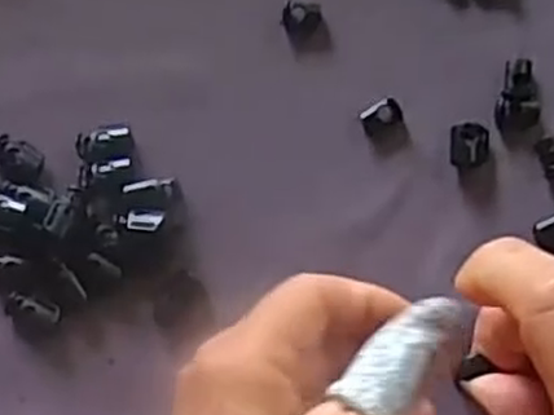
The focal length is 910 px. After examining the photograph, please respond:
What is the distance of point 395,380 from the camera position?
0.256m

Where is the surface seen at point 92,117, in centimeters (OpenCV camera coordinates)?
(-6.9, -3.4, 33.5)

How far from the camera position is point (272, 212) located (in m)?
0.328

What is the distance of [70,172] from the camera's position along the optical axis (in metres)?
0.330

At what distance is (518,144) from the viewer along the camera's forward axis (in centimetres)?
32.6

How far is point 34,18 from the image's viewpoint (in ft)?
1.126

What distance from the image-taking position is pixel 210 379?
0.256 meters

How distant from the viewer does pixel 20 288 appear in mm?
326

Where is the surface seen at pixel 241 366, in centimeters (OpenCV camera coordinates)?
(-1.1, 4.5, 25.6)

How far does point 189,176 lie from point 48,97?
0.207 ft

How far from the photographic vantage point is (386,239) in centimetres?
32.6

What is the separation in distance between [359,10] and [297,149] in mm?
55

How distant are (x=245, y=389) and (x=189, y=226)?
8.9 centimetres

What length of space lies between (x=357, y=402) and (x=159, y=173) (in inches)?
4.75

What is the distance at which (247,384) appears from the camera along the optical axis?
0.833 ft

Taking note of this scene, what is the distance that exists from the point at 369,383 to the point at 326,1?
0.148m

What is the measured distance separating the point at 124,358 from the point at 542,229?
0.153 m

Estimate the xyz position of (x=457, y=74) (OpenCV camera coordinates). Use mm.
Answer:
(62, -46, 332)
